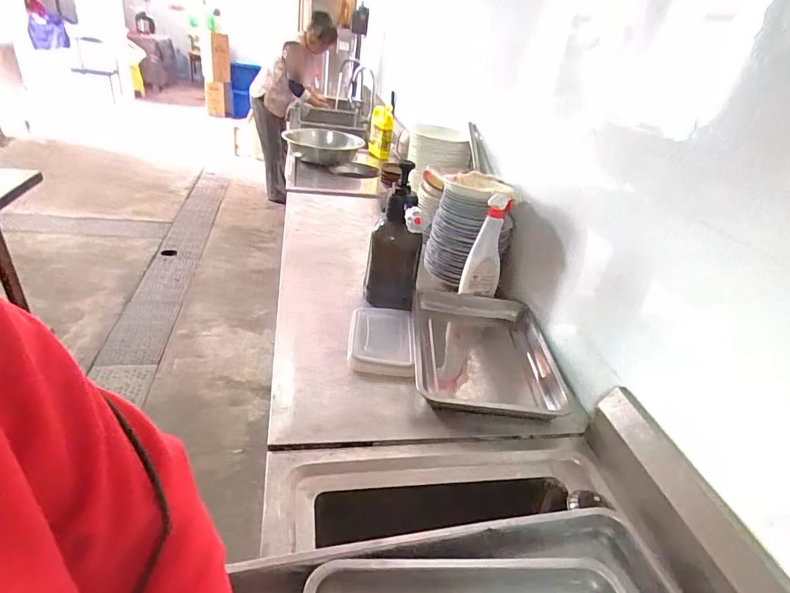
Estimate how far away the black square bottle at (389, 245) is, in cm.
108.4
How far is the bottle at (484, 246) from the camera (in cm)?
110.0
